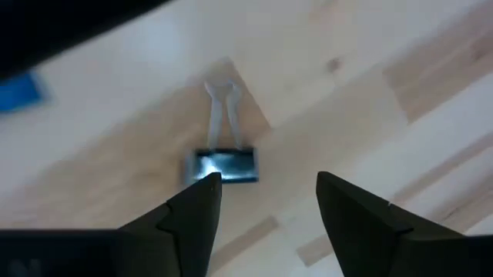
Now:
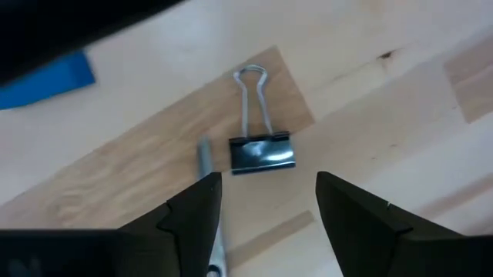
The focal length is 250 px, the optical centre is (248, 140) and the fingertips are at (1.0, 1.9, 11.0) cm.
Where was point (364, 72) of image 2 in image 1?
[315, 81]
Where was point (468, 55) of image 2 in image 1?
[404, 62]
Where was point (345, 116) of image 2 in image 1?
[300, 124]
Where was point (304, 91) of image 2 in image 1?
[259, 100]
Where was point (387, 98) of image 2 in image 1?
[336, 105]
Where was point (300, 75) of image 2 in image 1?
[254, 83]
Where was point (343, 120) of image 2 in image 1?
[299, 128]
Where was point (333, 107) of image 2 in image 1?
[287, 115]
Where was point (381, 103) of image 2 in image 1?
[332, 110]
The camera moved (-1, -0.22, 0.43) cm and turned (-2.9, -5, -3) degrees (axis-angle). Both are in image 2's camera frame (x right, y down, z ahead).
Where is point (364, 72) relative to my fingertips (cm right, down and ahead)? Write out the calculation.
In image 1: (315, 81)
Lens distortion: small, but the shift is too small to rely on once the turn is undone
Estimated depth ≈ 13.3 cm
Right of the camera = (x - centre x) * depth / focal length = (364 - 248) * 13.3 / 250 = 6.2 cm
Down from the camera = (y - centre y) * depth / focal length = (72 - 140) * 13.3 / 250 = -3.6 cm
From the fingertips = (right, down, depth) - fingertips = (6.2, -3.6, 13.3) - (1.0, 1.9, 11.0) = (5.2, -5.5, 2.3) cm
If I closed now, would that point be between the fingertips? no
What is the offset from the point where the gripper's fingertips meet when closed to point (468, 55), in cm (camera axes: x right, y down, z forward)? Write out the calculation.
In image 1: (404, 62)
Lens distortion: small
Without the rotation = (404, 62) rotated by (2.9, 5, 3) degrees = (444, 52)
Parallax in x = 444 - 468 = -24 px
Pixels from centre = 444 - 248 = 196 px
Depth = (focal length * move right - pixels from centre * move ahead) / parallax = (250 * (-1) - 196 * 0.43) / (-24) = (-250 - 84.28) / (-24) = -334.28 / (-24) = 13.9 cm
Right of the camera ≈ 12.4 cm
Down from the camera ≈ -4.8 cm
From the fingertips = (right, down, depth) - fingertips = (12.4, -4.8, 13.9) - (1.0, 1.9, 11.0) = (11.4, -6.7, 2.9) cm
If I closed now, would that point be between the fingertips? no
